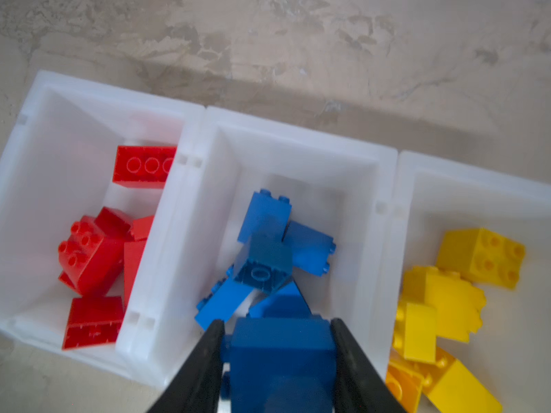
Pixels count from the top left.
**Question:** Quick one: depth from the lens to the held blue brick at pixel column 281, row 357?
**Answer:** I'd say 0.082 m.

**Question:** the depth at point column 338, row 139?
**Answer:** Depth: 0.139 m.

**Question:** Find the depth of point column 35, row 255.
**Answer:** It's 0.175 m away.

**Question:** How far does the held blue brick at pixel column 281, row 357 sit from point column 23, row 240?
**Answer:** About 0.199 m, straight-line.

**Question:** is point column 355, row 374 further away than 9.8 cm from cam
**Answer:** no

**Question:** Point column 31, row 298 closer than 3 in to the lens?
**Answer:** no

